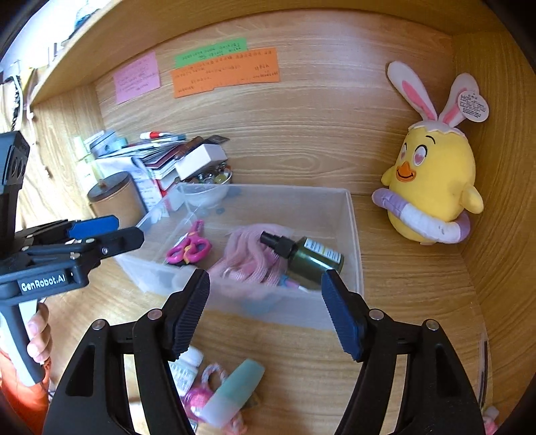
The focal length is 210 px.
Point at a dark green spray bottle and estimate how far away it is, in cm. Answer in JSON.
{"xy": [307, 256], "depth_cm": 20.4}
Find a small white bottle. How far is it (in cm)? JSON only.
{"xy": [186, 368], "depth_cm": 14.3}
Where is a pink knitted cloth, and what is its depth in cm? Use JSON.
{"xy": [250, 259], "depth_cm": 22.3}
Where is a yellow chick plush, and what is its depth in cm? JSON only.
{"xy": [432, 187], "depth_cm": 18.5}
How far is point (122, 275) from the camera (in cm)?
26.7
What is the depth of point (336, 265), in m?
0.20
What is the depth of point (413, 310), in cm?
17.8
